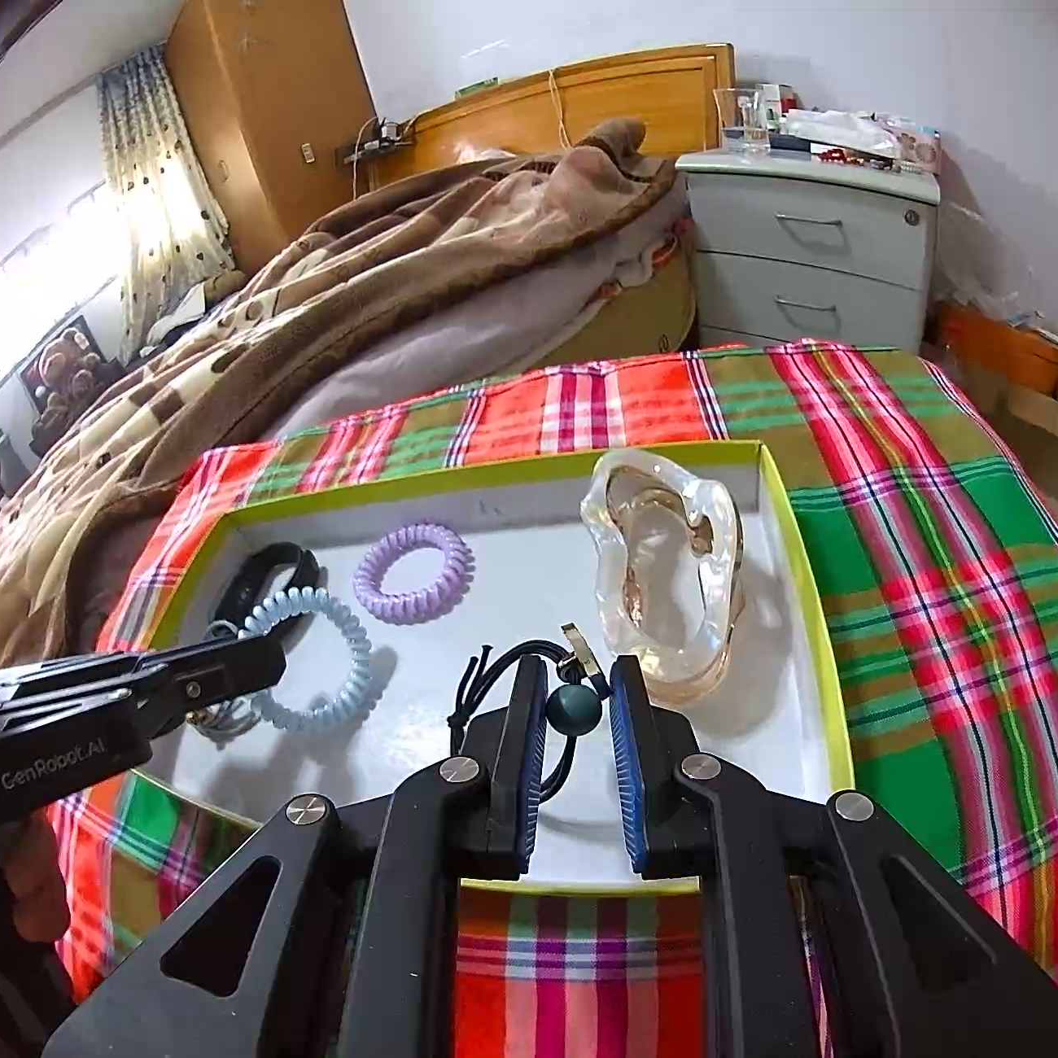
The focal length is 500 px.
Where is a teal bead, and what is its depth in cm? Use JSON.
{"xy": [574, 710], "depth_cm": 11.2}
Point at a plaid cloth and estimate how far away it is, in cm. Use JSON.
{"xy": [964, 758], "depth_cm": 11.4}
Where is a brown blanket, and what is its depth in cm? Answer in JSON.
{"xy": [253, 373], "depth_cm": 43.4}
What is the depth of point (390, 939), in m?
0.044
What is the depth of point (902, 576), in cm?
16.4
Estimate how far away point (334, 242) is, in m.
0.982
